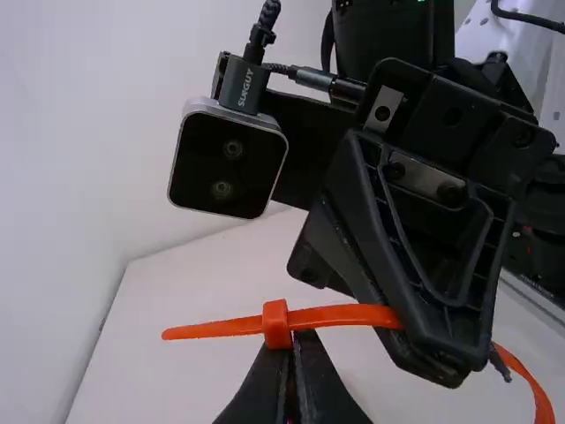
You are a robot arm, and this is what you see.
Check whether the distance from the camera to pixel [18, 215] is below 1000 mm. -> Yes.
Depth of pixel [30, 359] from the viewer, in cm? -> About 50.2 cm.
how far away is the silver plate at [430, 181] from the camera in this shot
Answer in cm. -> About 12.3 cm.
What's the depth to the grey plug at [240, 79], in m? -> About 0.130 m.
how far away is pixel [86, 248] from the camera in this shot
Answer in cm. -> About 76.7 cm.
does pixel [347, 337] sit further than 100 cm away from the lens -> No.
